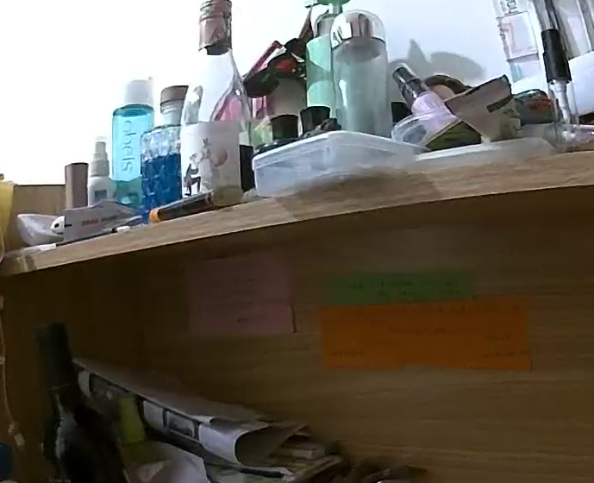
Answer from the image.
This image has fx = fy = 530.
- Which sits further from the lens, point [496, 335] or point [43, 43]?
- The farther one is point [43, 43].
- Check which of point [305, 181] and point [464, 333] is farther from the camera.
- Looks like point [464, 333].
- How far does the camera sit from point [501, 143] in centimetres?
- 22.7 cm from the camera.
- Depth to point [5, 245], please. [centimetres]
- Around 47.0 cm.
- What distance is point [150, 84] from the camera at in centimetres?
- That's 52.8 cm.
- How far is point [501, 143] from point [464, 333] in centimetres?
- roughly 25.9 cm
